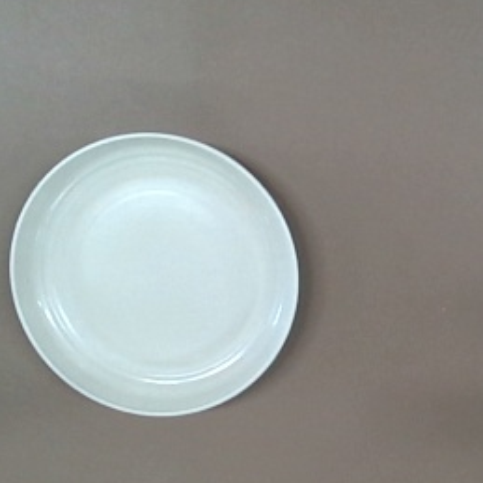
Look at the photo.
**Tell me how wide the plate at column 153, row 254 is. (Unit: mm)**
198 millimeters

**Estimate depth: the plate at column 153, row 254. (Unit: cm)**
51.1 centimeters

